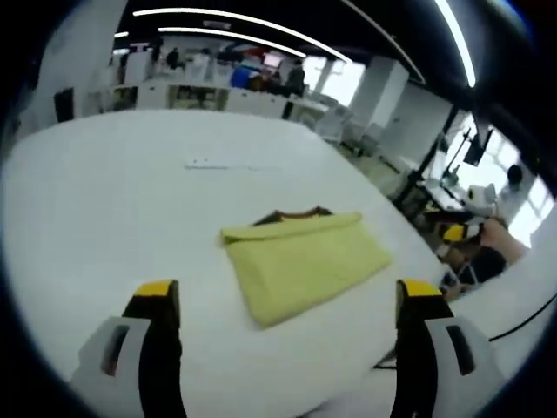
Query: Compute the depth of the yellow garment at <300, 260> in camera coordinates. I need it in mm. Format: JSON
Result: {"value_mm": 334}
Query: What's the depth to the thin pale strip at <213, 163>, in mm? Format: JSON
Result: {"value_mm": 489}
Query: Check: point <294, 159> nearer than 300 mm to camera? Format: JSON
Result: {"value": false}
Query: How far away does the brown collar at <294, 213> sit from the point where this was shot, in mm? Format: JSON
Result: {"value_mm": 439}
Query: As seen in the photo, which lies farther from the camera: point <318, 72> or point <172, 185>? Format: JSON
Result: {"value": "point <318, 72>"}
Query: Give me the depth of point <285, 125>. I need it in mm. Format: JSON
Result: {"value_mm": 1024}
